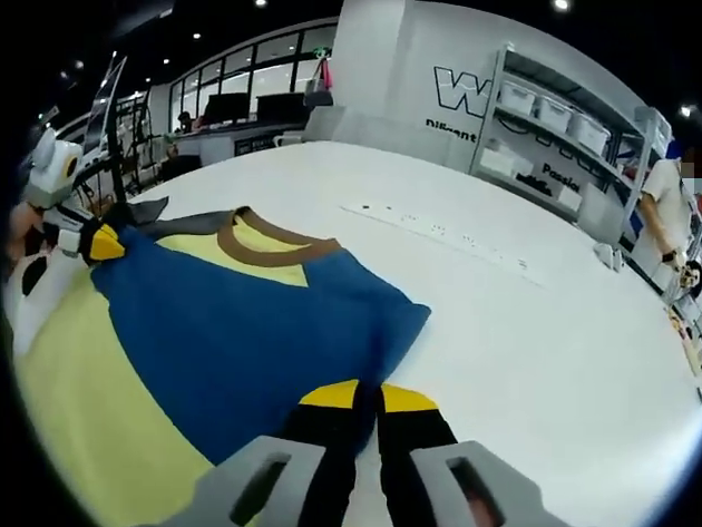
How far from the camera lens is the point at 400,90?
190.0 centimetres

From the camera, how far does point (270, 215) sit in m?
0.272

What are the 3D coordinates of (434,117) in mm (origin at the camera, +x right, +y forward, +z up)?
(804, 1930, 1485)

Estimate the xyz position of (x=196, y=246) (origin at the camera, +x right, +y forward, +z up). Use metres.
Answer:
(-0.156, 0.201, 0.019)

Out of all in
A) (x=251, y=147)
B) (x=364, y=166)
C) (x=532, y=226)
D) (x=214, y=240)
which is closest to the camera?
(x=214, y=240)

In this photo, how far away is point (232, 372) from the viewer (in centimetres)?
10.8

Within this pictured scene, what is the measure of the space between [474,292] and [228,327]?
202 mm

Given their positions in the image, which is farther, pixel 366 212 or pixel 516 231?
pixel 516 231

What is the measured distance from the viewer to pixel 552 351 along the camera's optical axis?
13.8 centimetres

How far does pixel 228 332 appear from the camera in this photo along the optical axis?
13.0 centimetres

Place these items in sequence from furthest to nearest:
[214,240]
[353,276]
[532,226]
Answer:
1. [532,226]
2. [214,240]
3. [353,276]

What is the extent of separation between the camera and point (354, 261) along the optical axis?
0.206m

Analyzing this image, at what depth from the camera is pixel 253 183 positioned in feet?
1.227

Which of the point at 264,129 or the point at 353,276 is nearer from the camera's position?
the point at 353,276

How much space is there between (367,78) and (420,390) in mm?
2532

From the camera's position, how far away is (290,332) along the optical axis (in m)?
0.137

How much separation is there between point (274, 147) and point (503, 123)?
221.2 cm

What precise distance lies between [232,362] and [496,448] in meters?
0.160

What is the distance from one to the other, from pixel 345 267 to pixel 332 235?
63 mm

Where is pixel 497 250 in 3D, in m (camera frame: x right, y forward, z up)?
(0.196, 0.272, 0.020)

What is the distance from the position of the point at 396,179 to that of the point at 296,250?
338 millimetres

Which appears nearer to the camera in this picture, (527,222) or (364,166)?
(527,222)

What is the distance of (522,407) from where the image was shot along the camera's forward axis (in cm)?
10.2
